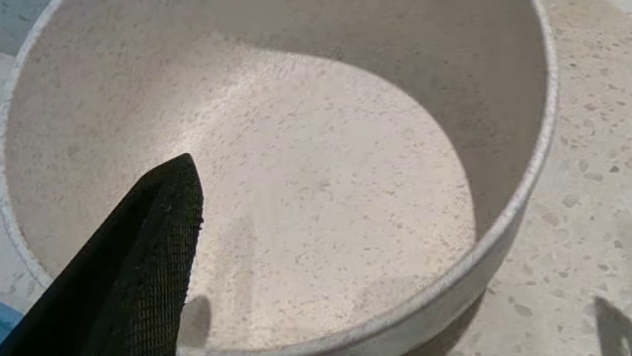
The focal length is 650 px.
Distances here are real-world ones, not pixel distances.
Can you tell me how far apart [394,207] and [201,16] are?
3.19 inches

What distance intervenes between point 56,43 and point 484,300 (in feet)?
0.421

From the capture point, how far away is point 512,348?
0.164 meters

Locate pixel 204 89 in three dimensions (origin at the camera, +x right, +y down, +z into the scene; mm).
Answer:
(-34, -28, 212)

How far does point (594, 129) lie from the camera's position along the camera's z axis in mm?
212

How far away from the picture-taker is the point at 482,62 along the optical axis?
0.617ft

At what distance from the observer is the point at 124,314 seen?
3.78 inches

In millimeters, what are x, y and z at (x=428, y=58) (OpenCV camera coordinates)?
(36, -38, 206)

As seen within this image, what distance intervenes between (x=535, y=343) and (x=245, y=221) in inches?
3.60

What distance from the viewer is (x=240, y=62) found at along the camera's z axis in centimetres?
21.7

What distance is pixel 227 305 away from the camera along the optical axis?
0.592ft

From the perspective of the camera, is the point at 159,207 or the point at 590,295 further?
the point at 590,295

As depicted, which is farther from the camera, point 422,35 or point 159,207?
point 422,35

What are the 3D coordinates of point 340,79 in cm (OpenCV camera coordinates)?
(0.9, -3.3, 22.1)

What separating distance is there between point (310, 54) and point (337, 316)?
93 millimetres

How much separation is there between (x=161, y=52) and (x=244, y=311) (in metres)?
0.079

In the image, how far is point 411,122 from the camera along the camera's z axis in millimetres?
209

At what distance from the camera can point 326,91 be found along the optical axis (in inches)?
8.62

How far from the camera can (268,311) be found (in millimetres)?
177

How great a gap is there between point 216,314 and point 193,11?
0.089 metres
